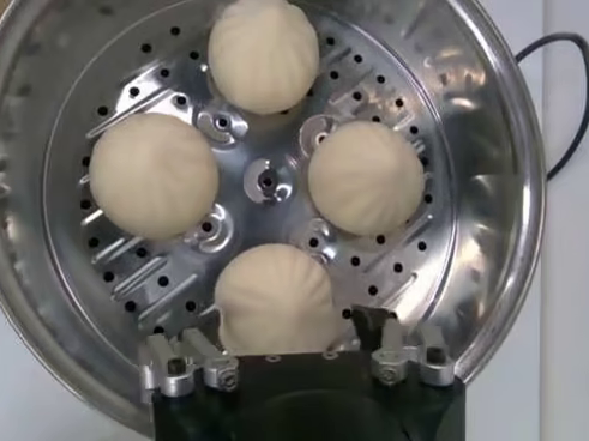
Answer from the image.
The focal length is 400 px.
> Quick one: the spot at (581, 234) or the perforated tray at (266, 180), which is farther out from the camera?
the spot at (581, 234)
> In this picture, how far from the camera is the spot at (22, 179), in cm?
20.1 cm
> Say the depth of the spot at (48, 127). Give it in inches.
8.7 in
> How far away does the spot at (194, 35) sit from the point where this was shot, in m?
0.268 m
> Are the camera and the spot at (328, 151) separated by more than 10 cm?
yes
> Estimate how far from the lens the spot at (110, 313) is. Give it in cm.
22.3 cm
